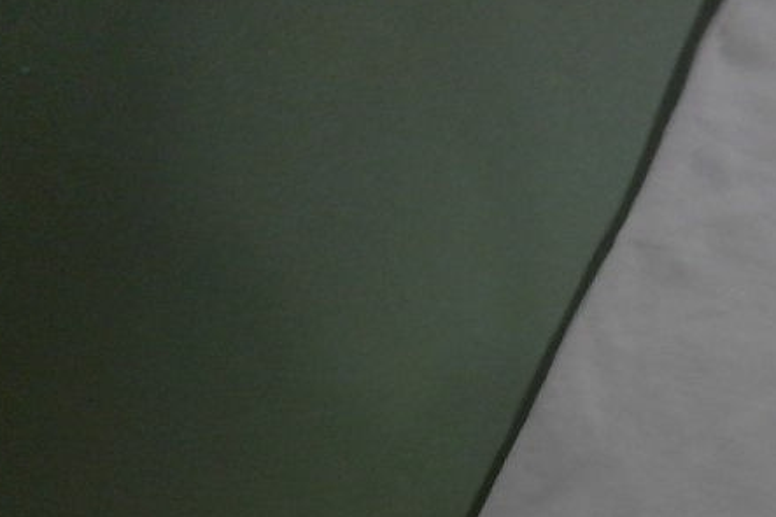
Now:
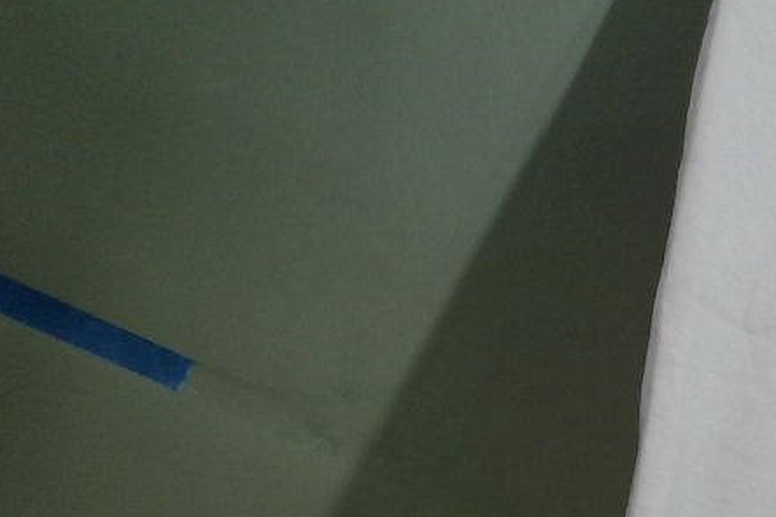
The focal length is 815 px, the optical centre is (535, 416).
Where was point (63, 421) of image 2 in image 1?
out of view
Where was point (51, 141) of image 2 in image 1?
out of view
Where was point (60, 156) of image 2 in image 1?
out of view
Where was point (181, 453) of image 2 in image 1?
out of view
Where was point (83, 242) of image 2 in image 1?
out of view
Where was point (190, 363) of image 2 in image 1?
out of view
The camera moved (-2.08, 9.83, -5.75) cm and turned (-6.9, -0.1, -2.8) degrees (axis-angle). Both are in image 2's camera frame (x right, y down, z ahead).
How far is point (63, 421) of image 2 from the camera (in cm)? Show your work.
In image 1: out of view, so can't triangulate
Depth ~ 23.5 cm
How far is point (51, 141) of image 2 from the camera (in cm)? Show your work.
In image 1: out of view, so can't triangulate
Depth ~ 22.6 cm
